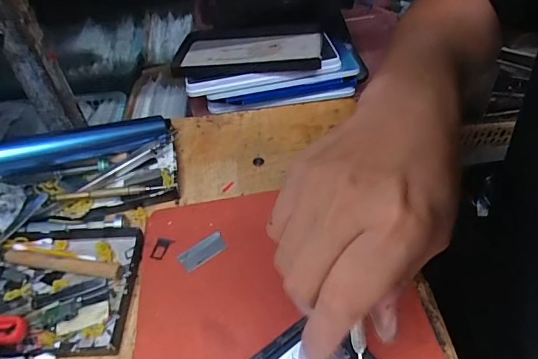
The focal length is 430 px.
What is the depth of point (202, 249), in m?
0.35
